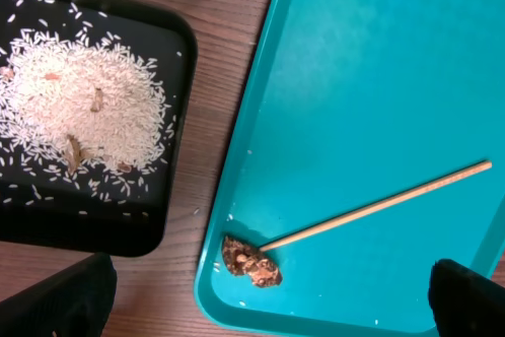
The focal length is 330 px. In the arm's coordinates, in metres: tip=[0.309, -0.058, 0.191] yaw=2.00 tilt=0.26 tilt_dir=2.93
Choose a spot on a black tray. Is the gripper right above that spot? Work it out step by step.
Black tray: at (46, 223)
Going straight down, the gripper lands at: (237, 141)
Error right in the image ~ -0.160 m
Error up in the image ~ -0.068 m
Image right, in the arm's axes = (cos(yaw), sin(yaw)) = (cos(2.00), sin(2.00)) = (-0.416, 0.909)
Image up, in the arm's axes = (-sin(yaw), cos(yaw)) = (-0.909, -0.416)
Move = error right * image right + error up * image up = -0.160 * (-0.416, 0.909) + (-0.068) * (-0.909, -0.416) = (0.128, -0.117) m
Target = tip + move = (0.309, -0.058) + (0.128, -0.117) = (0.437, -0.175) m
Length of the move = sqrt(0.128**2 + (-0.117)**2) = 0.173 m
Lined up (within 0.02 m)? 0.173 >= 0.02, so no
